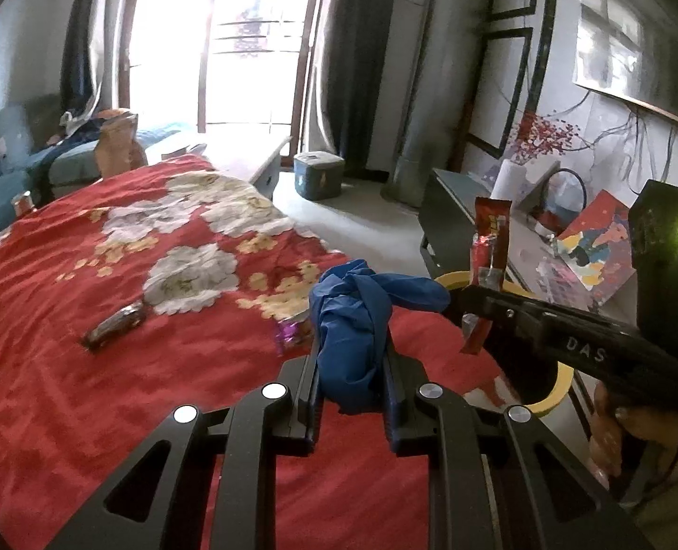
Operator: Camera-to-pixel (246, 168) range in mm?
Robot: 990 millimetres
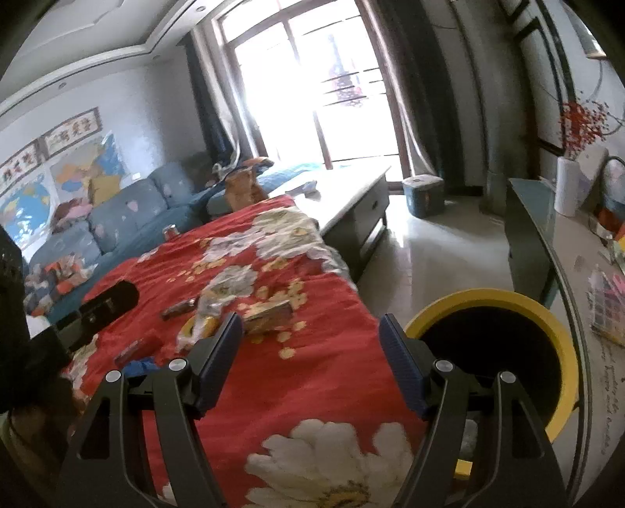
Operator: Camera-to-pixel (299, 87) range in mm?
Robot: 2042 millimetres
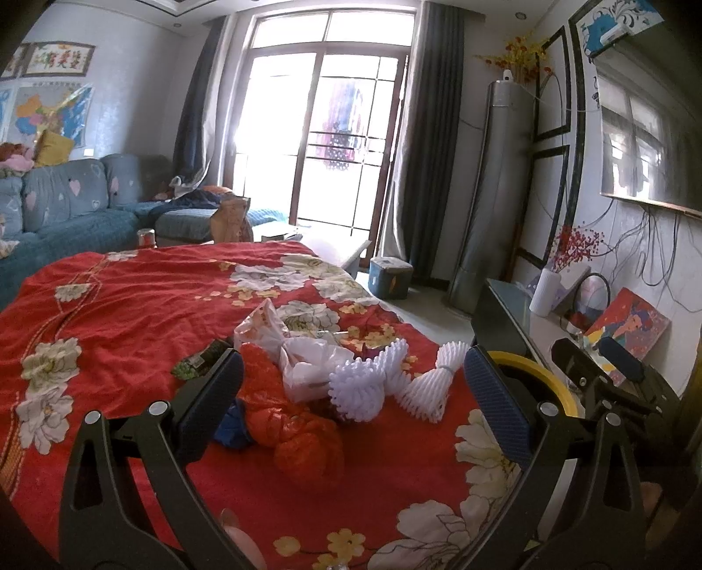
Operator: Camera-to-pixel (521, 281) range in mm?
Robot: 1636 millimetres
